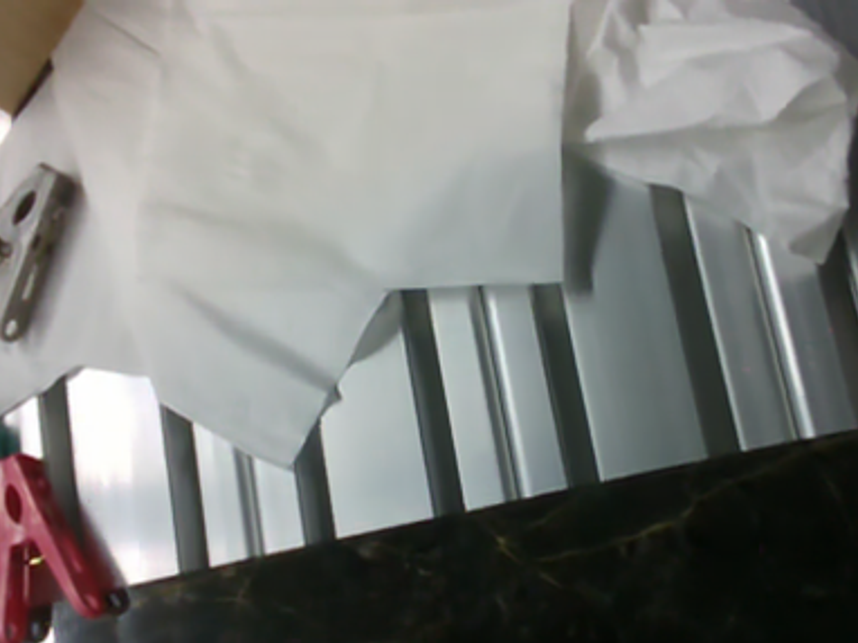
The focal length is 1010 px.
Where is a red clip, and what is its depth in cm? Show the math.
Pixel: (37, 542)
Endpoints: (2, 459), (53, 598)
Apparent size = sqrt((53 - 2)^2 + (598 - 459)^2) = 148 px
Physical size ≈ 4.5 cm
Depth = focal length * physical size / apparent size = 1010 * 4.5 / 148 = 30.7 cm
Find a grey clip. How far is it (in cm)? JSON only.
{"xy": [21, 234], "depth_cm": 31.9}
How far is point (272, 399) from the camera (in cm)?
30.7
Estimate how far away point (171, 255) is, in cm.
31.1
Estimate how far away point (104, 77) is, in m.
0.33
